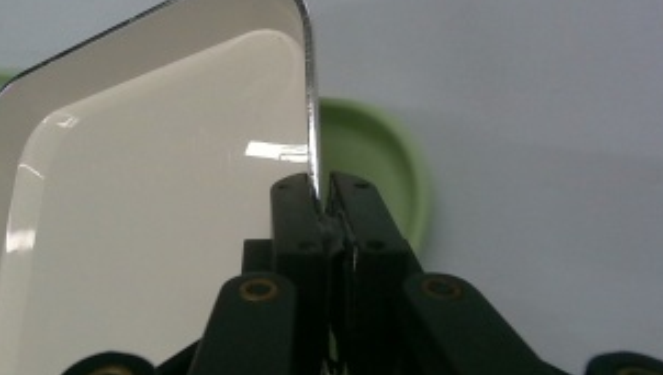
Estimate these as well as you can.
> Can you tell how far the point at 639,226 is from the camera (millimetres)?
121
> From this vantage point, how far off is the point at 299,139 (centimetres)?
11.9
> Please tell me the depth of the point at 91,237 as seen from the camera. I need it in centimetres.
14.9
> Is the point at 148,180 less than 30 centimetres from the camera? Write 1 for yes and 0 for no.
1
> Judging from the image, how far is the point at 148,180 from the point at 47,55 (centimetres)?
17.4
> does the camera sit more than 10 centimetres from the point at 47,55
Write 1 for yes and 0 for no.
1
